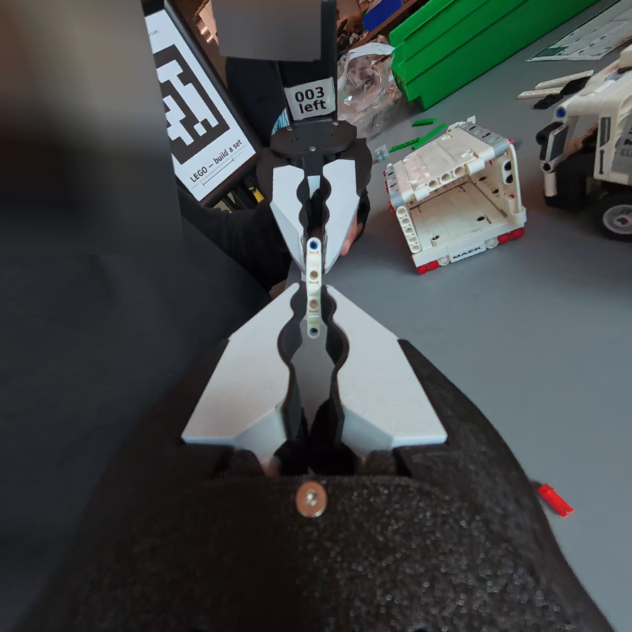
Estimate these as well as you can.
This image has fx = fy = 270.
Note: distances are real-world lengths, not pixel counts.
distance from pixel (384, 380) to pixel (430, 593) is roughly 1.8 inches
The direct distance between pixel (409, 78) and pixel (44, 432) works out to 23.1 inches.
Relative to the camera, pixel (292, 399) sits at a depth of 2.9 inches.
Pixel (292, 399) and pixel (355, 130) are 9.2 inches apart.
Checking pixel (384, 380) against pixel (44, 432), the one with less depth is pixel (384, 380).
